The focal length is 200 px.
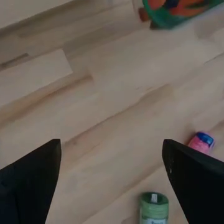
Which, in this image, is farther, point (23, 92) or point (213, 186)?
point (23, 92)

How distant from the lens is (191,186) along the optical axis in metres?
0.083

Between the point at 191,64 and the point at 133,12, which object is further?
the point at 191,64

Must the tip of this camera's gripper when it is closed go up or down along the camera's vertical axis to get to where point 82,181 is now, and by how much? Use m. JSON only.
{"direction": "down", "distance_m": 0.096}

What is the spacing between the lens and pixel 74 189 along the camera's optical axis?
1.077ft

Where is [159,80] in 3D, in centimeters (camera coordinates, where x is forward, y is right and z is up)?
(38.4, 8.7, 5.9)

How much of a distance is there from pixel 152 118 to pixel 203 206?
1.017 feet

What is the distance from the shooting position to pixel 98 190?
1.133ft

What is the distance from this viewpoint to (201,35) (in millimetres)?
422

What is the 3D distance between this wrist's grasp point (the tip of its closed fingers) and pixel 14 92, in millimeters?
227

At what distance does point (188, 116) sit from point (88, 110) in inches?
8.34

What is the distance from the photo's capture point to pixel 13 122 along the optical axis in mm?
282

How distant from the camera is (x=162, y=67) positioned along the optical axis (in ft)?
1.265

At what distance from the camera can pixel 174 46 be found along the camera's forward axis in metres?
0.395

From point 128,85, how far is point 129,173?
158 mm

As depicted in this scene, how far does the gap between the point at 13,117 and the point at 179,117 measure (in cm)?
30.4

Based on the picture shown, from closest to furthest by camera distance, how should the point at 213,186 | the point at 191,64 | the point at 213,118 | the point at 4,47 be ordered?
the point at 213,186 → the point at 4,47 → the point at 191,64 → the point at 213,118

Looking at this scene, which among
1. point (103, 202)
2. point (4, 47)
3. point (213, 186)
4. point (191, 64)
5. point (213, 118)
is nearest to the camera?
point (213, 186)

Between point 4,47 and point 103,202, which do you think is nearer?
point 4,47

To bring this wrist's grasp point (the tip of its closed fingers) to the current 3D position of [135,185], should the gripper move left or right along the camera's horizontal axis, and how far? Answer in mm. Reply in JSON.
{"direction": "right", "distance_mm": 41}

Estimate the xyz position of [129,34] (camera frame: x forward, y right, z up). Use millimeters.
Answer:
(353, 30, 134)

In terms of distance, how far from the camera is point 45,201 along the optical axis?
0.081 meters

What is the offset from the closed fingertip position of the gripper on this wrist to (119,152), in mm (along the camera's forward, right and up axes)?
(249, 11, -52)

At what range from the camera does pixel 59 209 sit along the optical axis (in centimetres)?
31.9

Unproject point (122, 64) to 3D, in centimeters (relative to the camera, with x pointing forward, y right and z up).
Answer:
(35.1, 1.8, 8.2)

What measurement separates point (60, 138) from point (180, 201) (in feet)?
0.815

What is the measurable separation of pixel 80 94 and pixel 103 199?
7.37 inches
